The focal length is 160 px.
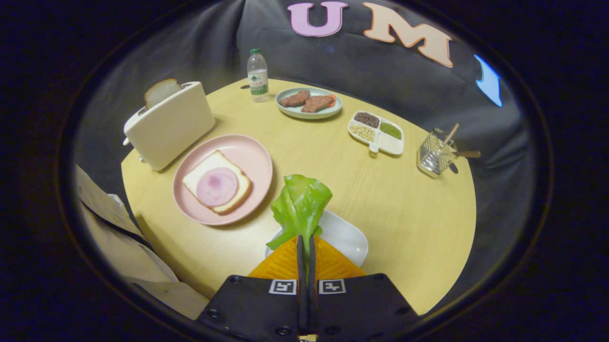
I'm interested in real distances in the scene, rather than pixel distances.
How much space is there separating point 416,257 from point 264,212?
305mm

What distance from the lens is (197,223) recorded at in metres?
0.23

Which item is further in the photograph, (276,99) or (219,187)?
(276,99)

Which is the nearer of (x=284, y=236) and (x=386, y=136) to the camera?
(x=284, y=236)

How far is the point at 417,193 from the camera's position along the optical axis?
29.2 centimetres

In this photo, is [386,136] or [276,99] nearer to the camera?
[386,136]

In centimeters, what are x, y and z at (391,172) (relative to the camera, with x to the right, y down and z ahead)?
(18.8, -1.3, 32.1)

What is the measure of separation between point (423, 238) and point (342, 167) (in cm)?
24.6

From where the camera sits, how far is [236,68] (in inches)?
25.13

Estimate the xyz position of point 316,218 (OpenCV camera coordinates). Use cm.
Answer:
(0.7, 4.4, 14.1)

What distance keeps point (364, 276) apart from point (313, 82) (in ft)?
2.66

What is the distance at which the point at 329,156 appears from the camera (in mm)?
336

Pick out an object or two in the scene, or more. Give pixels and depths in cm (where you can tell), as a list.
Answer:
- round pale-wood table [380, 199]: 27.9 cm
- leafy greens [299, 209]: 14.6 cm
- white tray [347, 238]: 20.8 cm
- toaster [169, 123]
- bread [200, 171]: 25.2 cm
- pink plate [252, 156]: 30.3 cm

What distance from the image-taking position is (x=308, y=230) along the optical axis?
0.14 m

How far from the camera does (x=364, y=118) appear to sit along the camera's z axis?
0.41 meters

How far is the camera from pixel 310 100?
434mm

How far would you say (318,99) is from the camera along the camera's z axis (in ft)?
1.44

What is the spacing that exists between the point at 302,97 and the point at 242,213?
43.6cm
